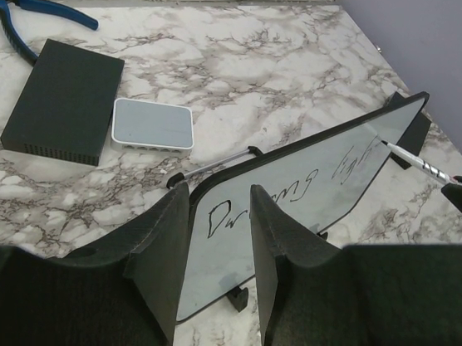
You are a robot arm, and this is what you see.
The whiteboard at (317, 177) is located 0.159 m from the end effector's fingertips.
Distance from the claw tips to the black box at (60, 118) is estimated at 0.299 m.
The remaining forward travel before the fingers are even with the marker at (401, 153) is 0.128 m.
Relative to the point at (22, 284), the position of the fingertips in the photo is higher.
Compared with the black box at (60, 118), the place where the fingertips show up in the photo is lower.
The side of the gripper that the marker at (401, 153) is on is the right.
